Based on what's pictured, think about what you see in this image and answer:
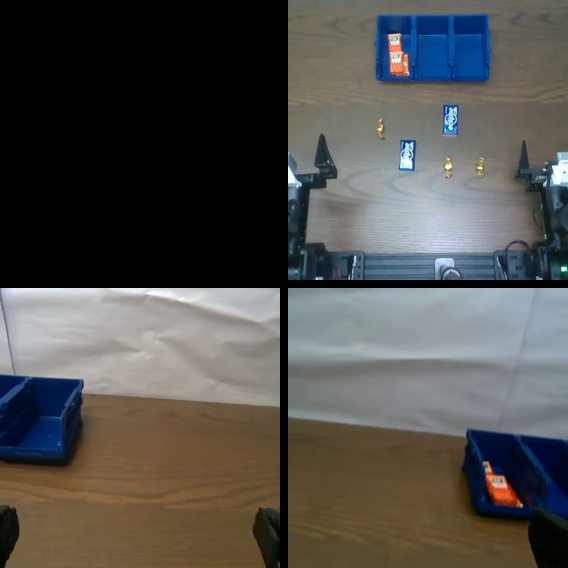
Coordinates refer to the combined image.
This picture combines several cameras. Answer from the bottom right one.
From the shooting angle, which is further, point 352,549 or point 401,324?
point 401,324

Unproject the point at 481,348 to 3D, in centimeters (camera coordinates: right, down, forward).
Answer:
(11.4, -17.3, 56.0)

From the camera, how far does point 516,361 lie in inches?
22.61

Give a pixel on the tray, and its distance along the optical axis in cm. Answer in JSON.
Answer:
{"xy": [563, 482], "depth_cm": 49.8}

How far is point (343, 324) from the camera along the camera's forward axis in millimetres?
539

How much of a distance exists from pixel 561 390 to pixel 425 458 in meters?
0.350

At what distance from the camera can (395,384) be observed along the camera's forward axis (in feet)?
1.947

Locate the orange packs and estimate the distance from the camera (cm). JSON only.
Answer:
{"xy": [499, 487], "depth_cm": 43.4}

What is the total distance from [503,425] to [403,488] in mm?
321

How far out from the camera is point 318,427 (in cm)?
60.3

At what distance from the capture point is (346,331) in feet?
1.782

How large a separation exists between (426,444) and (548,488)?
281mm

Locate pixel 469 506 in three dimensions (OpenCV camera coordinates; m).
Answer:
(0.069, 0.132, 0.434)

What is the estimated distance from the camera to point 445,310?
1.737ft

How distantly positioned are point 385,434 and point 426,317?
0.926 feet

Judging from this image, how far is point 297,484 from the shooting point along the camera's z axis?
41.2cm

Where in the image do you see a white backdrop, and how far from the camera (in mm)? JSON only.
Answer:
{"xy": [391, 358], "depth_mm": 568}

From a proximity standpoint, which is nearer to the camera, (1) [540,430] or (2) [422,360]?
(2) [422,360]

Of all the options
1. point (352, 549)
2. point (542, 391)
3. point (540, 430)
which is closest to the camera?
point (352, 549)

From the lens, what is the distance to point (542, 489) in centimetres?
40.0
